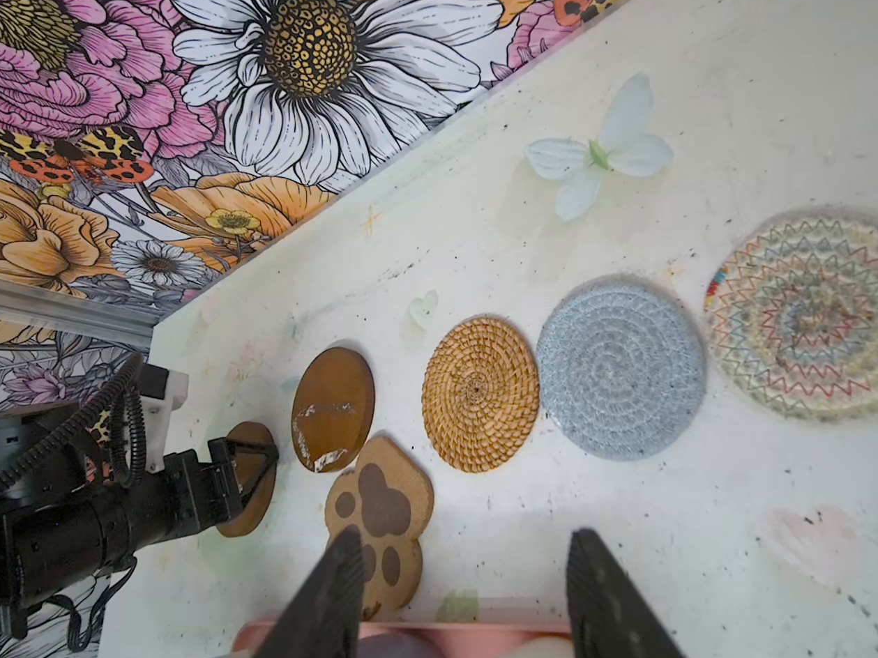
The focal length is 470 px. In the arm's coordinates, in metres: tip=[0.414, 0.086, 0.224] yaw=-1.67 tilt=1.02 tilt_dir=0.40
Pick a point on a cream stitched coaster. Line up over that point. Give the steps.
Cream stitched coaster: at (829, 314)
Where the gripper would land: (700, 510)
Gap right in the picture ≈ 0.078 m
Gap up in the picture ≈ 0.087 m
Picture right, in the arm's axes = (cos(yaw), sin(yaw)) = (cos(-1.67), sin(-1.67)) = (-0.099, -0.995)
Picture up, in the arm's axes = (-sin(yaw), cos(yaw)) = (0.995, -0.099)
Move = gap right * picture right + gap up * picture up = 0.078 * (-0.099, -0.995) + 0.087 * (0.995, -0.099) = (0.079, -0.086) m
New position = tip + move = (0.414, 0.086) + (0.079, -0.086) = (0.493, 0.000) m
Distance to move = sqrt(0.079^2 + (-0.086)^2) = 0.117 m
Lined up before moving (within 0.02 m)? 0.117 >= 0.02, so no
